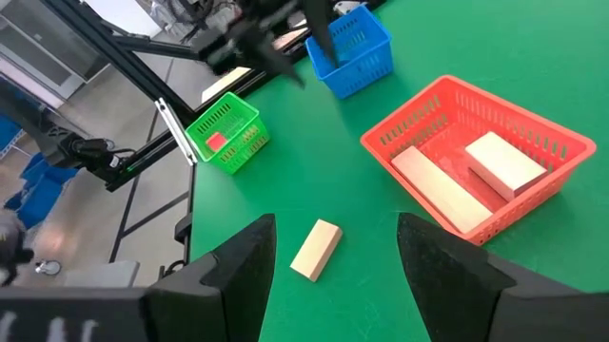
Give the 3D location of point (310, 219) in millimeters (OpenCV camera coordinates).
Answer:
(6, 55, 371)

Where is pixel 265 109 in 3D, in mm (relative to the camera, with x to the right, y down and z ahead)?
(-76, -123, 588)

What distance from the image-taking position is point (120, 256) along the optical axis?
2.680 metres

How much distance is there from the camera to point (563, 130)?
212 mm

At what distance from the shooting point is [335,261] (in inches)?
12.58

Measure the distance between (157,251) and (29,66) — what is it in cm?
391.8

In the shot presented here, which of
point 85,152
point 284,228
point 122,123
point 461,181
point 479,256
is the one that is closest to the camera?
point 479,256

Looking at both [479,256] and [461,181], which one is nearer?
[479,256]

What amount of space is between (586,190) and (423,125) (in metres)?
0.147

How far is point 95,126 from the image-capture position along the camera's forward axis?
4129 millimetres

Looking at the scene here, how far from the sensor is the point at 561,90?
299mm

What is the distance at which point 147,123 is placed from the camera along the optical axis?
3301 millimetres

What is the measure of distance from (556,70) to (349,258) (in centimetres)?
28.9

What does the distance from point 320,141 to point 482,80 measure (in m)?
0.217

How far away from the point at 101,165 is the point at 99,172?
0.064 feet

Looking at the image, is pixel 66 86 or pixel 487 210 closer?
pixel 487 210

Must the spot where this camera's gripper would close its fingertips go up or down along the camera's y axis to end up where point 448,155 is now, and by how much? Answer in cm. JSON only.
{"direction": "up", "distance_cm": 3.8}

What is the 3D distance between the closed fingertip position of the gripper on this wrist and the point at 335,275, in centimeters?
21.9

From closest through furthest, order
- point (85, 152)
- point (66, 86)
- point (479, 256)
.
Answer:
point (479, 256), point (85, 152), point (66, 86)

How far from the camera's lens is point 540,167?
235 mm

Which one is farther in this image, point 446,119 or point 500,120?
point 446,119

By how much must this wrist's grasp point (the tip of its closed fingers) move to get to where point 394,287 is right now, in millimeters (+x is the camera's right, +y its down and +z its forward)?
(68, 83, 164)

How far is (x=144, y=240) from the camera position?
2.603m

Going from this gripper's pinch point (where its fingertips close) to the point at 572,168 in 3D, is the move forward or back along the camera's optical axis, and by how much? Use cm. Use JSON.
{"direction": "forward", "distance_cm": 10.0}

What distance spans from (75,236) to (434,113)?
423.5 cm

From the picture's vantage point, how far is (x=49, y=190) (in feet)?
11.108

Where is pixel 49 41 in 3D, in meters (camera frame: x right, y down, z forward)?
(-3.596, -1.869, 4.285)
